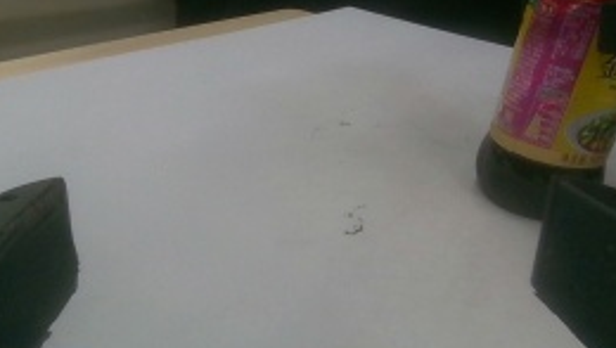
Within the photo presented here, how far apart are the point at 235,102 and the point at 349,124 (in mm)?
90

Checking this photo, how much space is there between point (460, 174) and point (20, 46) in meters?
1.55

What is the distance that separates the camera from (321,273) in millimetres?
239

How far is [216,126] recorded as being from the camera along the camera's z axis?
0.36m

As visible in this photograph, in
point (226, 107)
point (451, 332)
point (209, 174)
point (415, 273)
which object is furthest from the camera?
point (226, 107)

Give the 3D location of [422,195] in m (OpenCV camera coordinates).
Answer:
(0.066, 0.012, 0.309)

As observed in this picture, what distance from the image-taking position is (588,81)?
26.2cm

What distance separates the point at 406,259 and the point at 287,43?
0.35 meters

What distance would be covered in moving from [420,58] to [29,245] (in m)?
0.52

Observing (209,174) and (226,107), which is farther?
(226,107)

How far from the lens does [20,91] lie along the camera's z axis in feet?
1.22

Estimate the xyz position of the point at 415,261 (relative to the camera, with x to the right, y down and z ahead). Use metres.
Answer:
(0.051, 0.042, 0.254)

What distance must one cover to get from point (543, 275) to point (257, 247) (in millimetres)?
168

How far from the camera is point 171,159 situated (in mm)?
311

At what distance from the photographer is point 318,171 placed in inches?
12.55

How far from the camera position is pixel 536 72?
273 millimetres

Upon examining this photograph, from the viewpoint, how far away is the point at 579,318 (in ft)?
0.29

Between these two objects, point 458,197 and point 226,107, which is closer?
point 458,197

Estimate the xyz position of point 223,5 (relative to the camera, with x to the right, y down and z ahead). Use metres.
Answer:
(-0.254, -0.504, 1.515)

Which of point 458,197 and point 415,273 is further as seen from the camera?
point 458,197

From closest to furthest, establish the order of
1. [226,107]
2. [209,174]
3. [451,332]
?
1. [451,332]
2. [209,174]
3. [226,107]

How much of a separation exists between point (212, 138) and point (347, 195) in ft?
0.34

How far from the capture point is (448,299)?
0.23m
